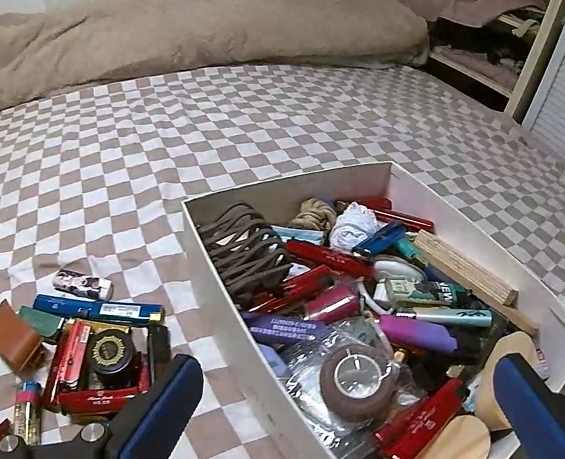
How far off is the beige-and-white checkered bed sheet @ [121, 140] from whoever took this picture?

59.0 cm

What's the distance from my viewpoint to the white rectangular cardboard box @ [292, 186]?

36.1 cm

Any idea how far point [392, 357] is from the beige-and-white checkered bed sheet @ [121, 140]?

58.8 cm

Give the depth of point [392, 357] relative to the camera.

21.0 cm

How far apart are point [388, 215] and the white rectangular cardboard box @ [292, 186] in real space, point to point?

11.5 cm

